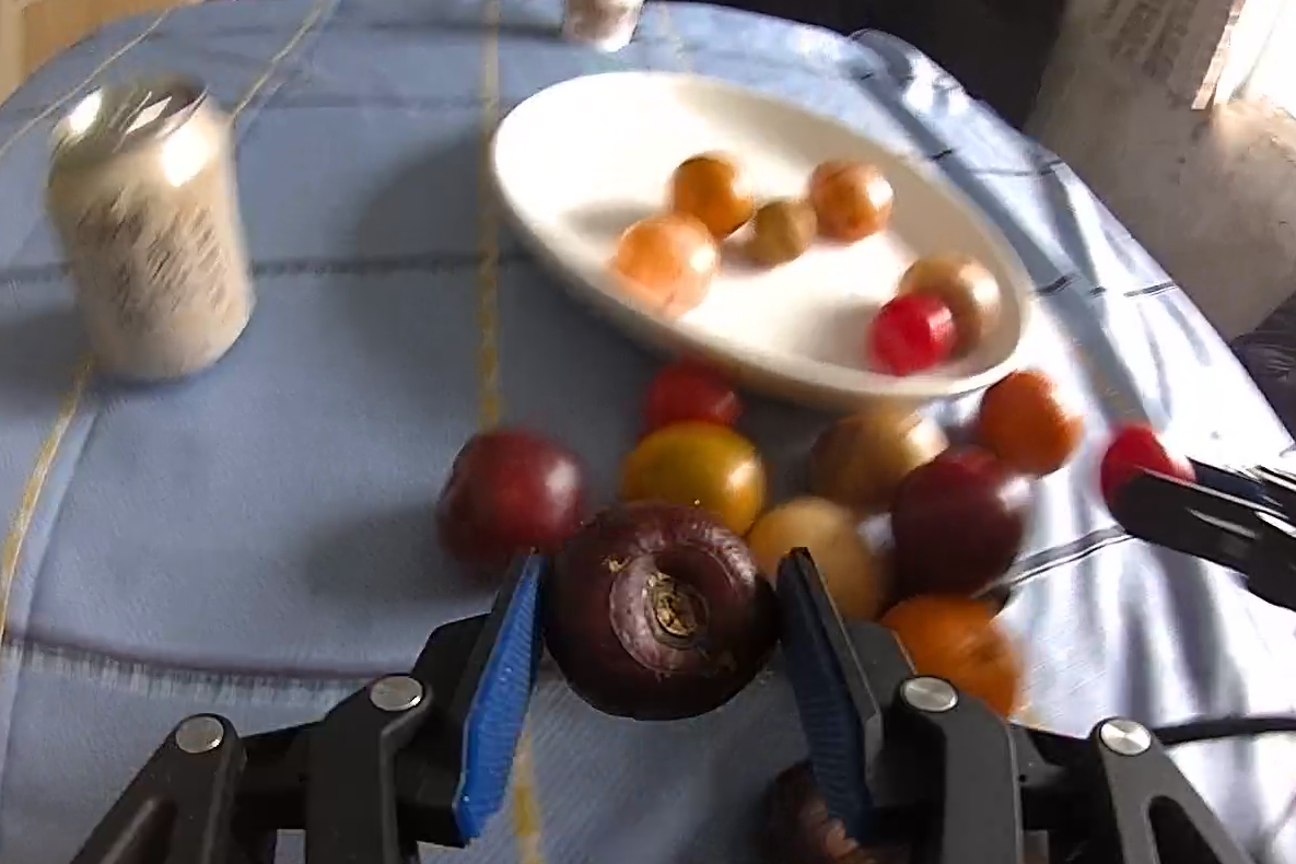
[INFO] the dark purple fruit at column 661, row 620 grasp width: 3.8 cm
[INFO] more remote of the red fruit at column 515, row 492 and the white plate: The white plate
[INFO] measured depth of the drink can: 13.7 cm
